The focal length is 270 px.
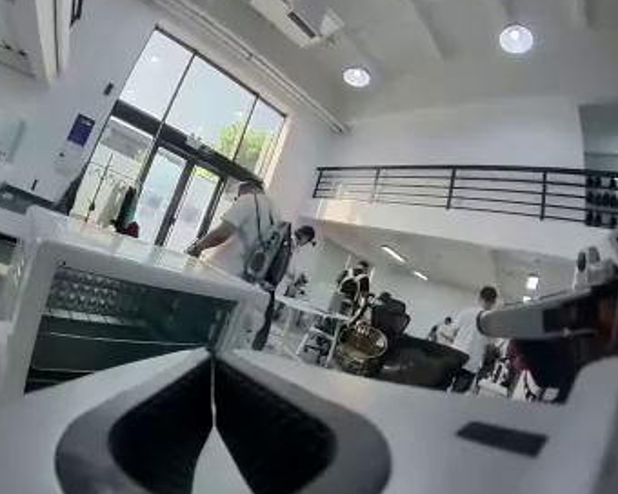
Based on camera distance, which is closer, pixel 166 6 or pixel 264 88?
pixel 166 6

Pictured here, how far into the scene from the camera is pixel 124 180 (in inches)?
133.80

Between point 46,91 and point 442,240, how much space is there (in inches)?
246.53

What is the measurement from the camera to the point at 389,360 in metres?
1.329

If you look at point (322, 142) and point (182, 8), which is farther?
point (322, 142)

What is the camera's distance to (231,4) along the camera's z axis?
141.19 inches

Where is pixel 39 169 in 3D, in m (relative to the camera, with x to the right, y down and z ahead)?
(-3.473, -0.983, 2.351)

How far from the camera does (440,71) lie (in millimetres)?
4763

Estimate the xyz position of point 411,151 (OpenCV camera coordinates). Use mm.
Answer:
(1923, -1657, 4999)

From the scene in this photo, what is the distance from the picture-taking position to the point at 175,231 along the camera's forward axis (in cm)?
423.8

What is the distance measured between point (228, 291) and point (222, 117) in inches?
195.11

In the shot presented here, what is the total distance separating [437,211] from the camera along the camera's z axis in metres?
4.550

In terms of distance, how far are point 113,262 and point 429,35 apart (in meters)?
5.584

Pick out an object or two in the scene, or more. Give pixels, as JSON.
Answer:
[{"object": "oven", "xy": [122, 313]}]

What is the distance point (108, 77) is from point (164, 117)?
1.121m

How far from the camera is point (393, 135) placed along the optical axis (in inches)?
207.97

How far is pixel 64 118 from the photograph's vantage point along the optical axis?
2.477 metres
